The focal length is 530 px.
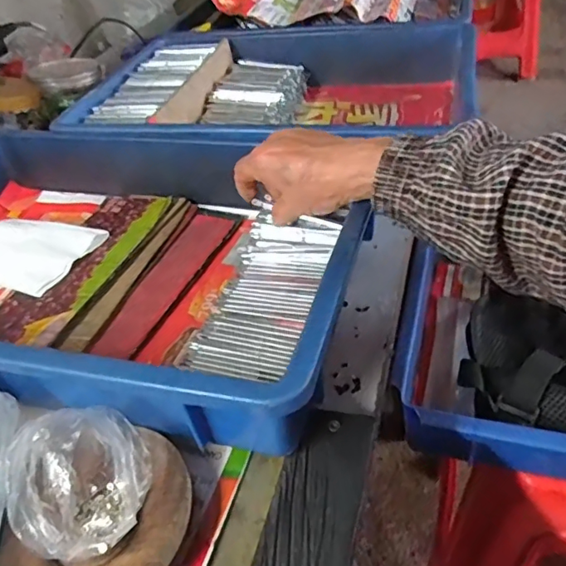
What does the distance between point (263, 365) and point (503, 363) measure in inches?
10.37

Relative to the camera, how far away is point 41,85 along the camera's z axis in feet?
2.100

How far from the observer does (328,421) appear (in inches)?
13.11

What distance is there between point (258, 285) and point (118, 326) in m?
0.115

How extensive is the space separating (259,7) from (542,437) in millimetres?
676

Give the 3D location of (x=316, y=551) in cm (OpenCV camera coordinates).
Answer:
(1.7, 13.9, 27.7)

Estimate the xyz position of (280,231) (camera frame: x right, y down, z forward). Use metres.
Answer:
(-0.002, -0.046, 0.478)

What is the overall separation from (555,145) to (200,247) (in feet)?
0.981

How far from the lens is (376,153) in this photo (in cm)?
36.5

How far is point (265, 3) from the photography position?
78.7 cm

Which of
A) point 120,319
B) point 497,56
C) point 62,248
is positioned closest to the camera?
point 120,319

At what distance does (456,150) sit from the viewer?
32.7 cm

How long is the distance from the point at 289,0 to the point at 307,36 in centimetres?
17.3

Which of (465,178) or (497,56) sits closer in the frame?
(465,178)

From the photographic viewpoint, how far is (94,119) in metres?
0.584

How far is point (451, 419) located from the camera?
1.349ft

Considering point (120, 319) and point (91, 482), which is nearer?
point (91, 482)

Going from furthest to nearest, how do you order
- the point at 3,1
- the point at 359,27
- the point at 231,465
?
the point at 3,1 > the point at 359,27 > the point at 231,465

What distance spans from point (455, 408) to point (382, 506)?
1.778 feet

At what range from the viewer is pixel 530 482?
0.449 meters

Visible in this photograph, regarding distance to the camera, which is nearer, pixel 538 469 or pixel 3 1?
pixel 538 469

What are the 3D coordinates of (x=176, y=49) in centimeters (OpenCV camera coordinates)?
(-14.6, -31.9, 73.1)

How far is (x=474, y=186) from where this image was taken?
317mm
